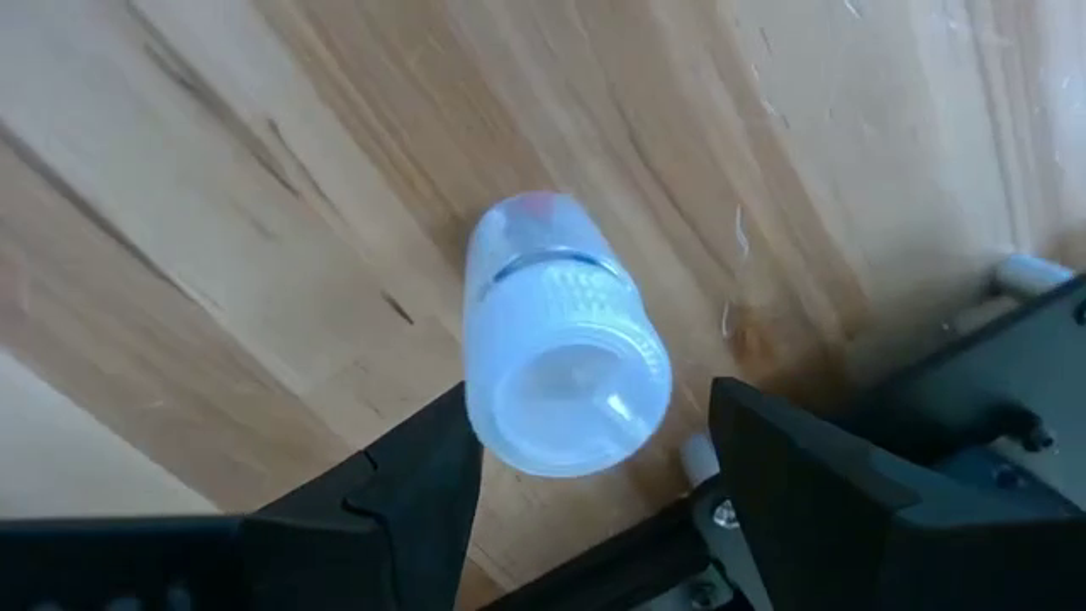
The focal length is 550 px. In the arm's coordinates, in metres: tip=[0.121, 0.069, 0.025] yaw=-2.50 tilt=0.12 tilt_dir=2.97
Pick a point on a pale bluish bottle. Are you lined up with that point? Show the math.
Pale bluish bottle: pixel (557, 336)
Going straight down, the gripper lands at: (582, 310)
Error right in the image ≈ -0.012 m
Error up in the image ≈ 0.026 m (as if seen from straight overhead; perspective puts the point's pixel below the landing spot)
Image right, in the arm's axes = (cos(yaw), sin(yaw)) = (cos(-2.50), sin(-2.50)) = (-0.801, -0.598)
Image up, in the arm's axes = (-sin(yaw), cos(yaw)) = (0.598, -0.801)
Move = error right · image right + error up · image up = -0.012 · (-0.801, -0.598) + 0.026 · (0.598, -0.801) = (0.025, -0.014) m
Target = tip + move = (0.121, 0.069) + (0.025, -0.014) = (0.146, 0.055) m
Distance to move = √(0.025² + (-0.014)²) = 0.029 m
Lined up (within 0.02 m)? 0.029 ≥ 0.02, so no
